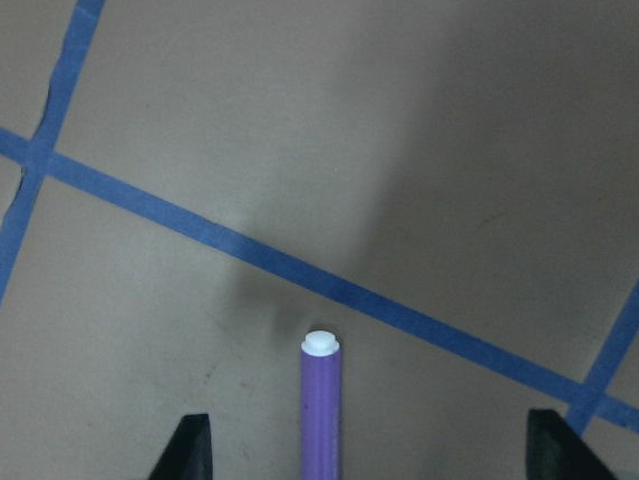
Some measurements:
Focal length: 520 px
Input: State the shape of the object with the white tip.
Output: Long, thin cylinder
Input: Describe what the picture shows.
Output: A purple, stick-shaped object with a white tip lies on a plain greyish-brown surface marked with crossing blue lines, with dark gripper fingers at the bottom corners.
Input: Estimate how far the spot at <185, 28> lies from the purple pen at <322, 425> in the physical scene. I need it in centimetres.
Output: 16.2
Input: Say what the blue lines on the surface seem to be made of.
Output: Adhesive tape
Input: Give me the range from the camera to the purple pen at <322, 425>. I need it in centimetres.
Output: 20.7
